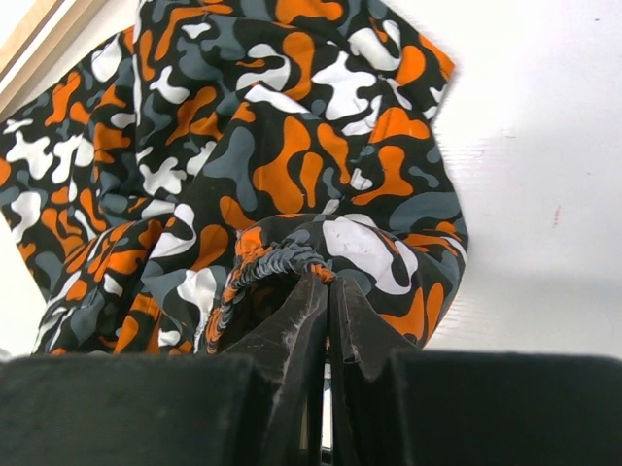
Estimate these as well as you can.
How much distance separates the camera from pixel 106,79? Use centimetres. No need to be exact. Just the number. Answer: 41
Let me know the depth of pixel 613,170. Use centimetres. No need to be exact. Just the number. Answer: 27
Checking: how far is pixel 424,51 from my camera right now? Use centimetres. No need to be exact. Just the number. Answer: 29
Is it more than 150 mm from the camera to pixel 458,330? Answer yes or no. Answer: yes
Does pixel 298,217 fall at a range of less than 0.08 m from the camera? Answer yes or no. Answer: no
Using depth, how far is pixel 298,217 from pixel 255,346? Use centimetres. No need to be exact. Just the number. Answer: 10
